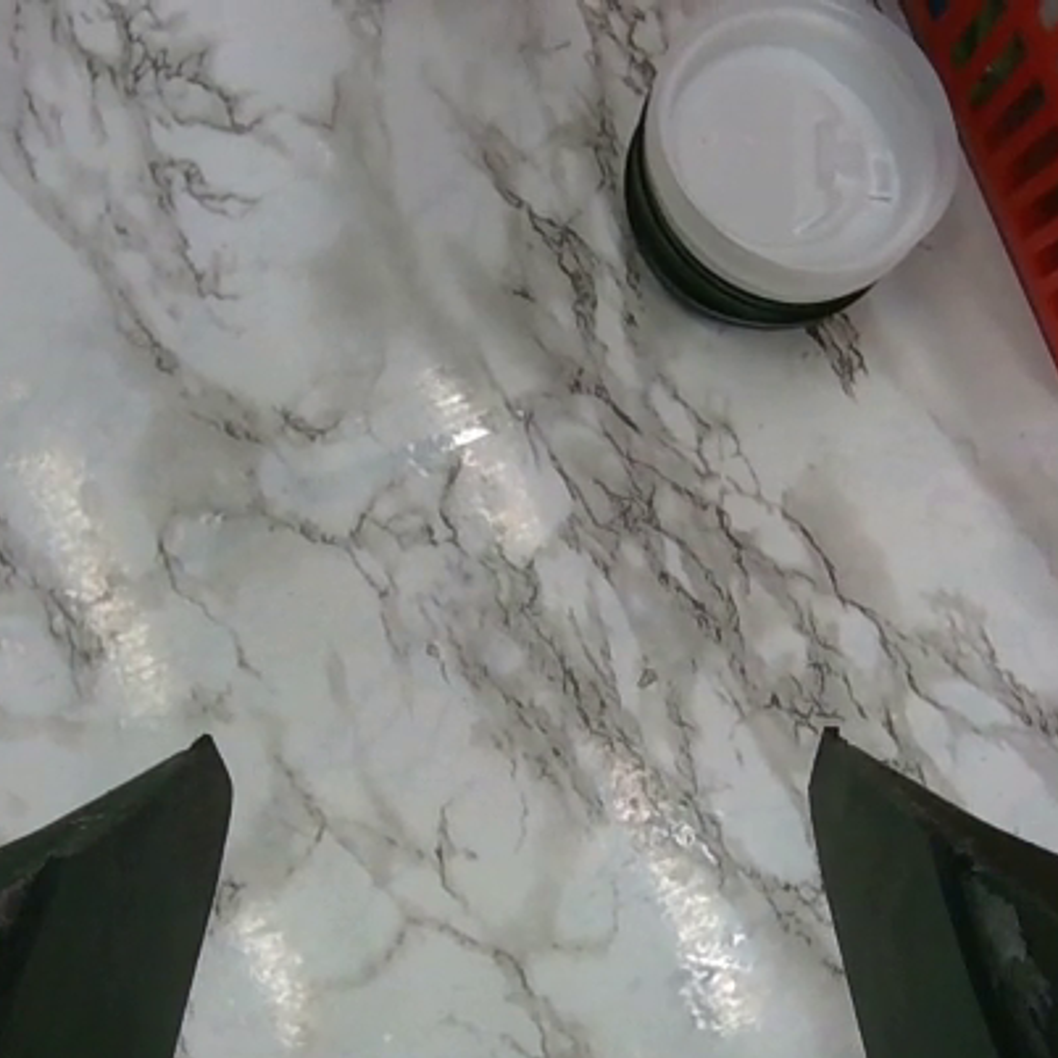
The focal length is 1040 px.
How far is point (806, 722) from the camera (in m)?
0.34
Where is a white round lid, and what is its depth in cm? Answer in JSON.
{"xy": [798, 132], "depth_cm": 30.9}
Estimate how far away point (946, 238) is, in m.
0.35
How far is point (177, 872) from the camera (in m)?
0.13
